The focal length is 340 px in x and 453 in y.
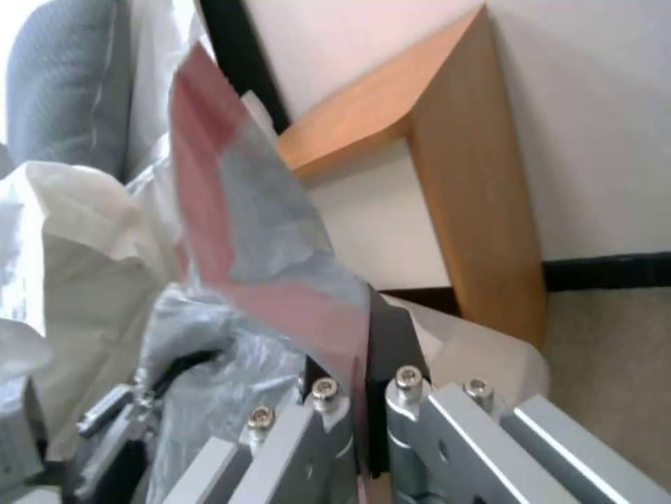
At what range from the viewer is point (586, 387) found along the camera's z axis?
1.795 feet

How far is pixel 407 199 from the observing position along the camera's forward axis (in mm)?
368

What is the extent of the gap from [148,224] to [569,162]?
0.69 m

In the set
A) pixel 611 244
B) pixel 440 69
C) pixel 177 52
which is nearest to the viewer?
pixel 440 69

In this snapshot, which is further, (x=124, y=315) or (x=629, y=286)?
(x=629, y=286)

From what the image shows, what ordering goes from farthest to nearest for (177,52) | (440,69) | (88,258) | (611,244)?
(177,52)
(611,244)
(88,258)
(440,69)

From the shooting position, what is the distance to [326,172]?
1.283ft

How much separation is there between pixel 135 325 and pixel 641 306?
830 mm

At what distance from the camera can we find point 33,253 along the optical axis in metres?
0.35

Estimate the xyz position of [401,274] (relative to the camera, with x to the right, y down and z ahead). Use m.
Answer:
(0.080, 0.019, 0.426)

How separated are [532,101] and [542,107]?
1.7 centimetres

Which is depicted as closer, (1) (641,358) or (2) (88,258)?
(2) (88,258)

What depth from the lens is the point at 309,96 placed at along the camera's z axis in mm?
794

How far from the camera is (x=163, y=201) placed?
1.953 feet

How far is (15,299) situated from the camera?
37.1 cm

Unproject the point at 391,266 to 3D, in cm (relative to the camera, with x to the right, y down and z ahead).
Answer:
(6.8, 1.1, 42.5)

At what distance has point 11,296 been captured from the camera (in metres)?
0.37

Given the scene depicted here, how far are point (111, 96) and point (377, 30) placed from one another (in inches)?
20.32

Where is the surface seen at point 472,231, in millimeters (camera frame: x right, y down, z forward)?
(170, -21, 427)

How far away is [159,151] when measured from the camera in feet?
2.21

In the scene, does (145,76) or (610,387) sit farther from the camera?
(145,76)

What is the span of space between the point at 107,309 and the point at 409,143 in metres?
0.44

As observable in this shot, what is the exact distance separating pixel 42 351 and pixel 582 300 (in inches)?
34.33
